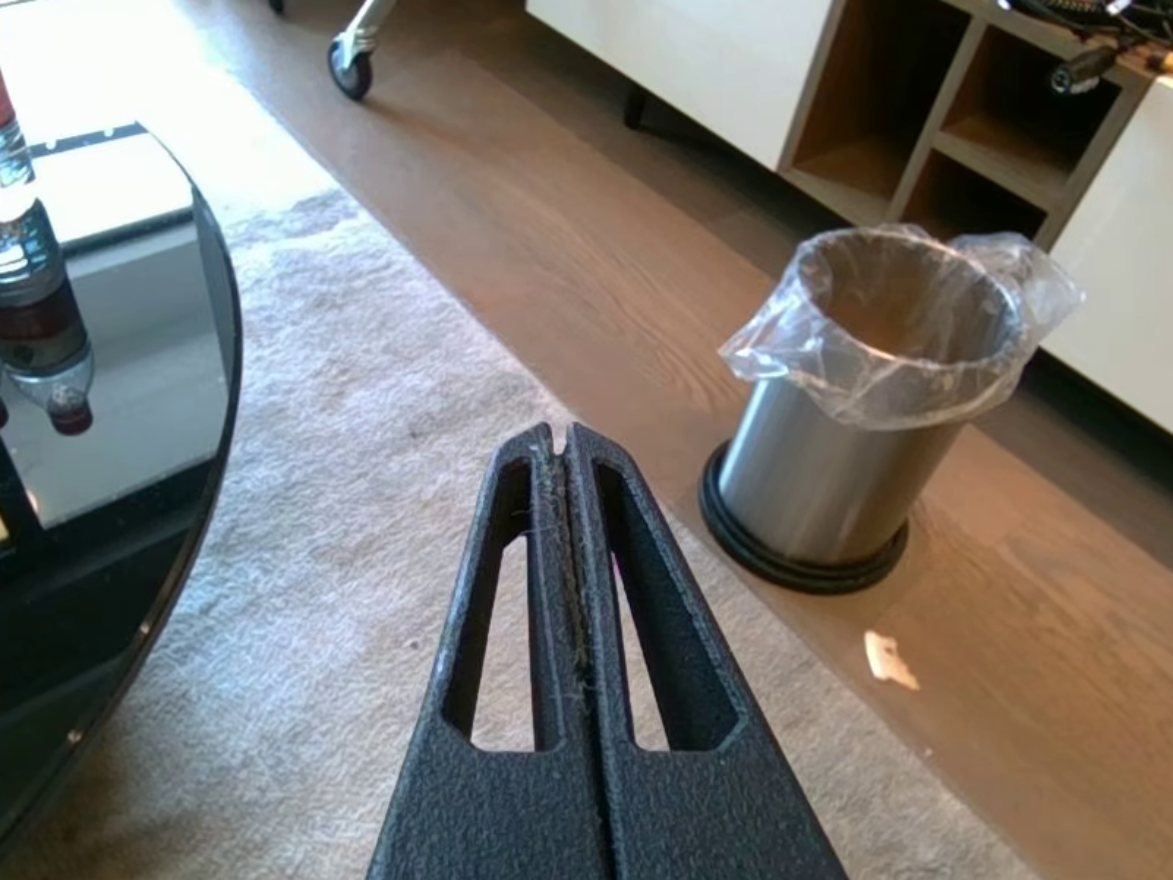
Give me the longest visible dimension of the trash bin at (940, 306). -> Approximately 38.1 cm.
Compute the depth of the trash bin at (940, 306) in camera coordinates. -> Estimated at 90.6 cm.
